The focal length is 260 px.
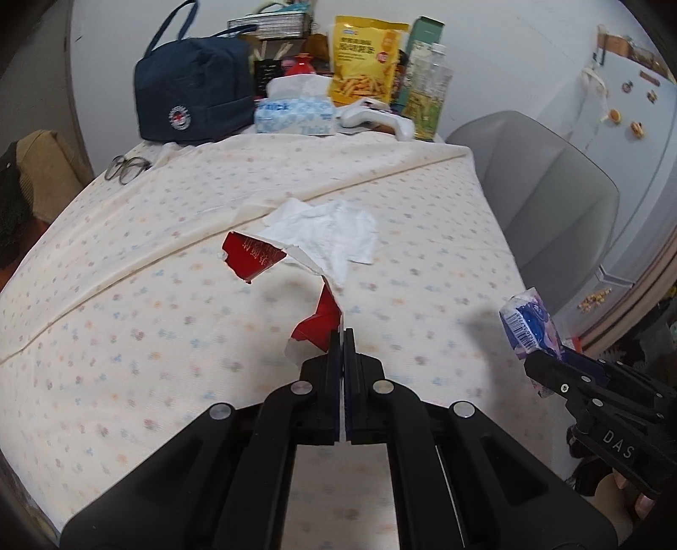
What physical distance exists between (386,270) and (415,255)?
0.133 ft

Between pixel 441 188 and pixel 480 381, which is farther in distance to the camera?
pixel 441 188

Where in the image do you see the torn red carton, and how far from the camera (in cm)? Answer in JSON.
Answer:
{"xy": [258, 258], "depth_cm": 11.0}

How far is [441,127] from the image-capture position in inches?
33.19

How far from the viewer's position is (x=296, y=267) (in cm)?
22.0

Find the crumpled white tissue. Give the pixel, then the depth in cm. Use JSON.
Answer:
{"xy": [330, 233], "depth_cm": 21.6}

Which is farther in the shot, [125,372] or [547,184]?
[547,184]

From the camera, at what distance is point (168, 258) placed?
8.19 inches

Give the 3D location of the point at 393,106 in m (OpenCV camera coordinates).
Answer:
(0.178, -0.530, 0.702)

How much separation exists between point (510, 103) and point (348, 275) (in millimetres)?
1058

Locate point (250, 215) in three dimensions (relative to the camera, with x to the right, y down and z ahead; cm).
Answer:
(-8.9, -5.6, 24.7)

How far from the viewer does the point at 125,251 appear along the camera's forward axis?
0.666ft

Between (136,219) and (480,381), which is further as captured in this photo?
(136,219)

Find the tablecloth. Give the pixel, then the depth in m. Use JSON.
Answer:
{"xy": [126, 296], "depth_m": 0.175}

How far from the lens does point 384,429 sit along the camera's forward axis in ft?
0.212

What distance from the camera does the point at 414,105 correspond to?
1.516 ft

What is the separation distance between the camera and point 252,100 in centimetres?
38.6

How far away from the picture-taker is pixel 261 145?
1.140 ft

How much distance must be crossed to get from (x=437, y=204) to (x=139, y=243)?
0.361m

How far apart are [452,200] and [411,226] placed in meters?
0.110
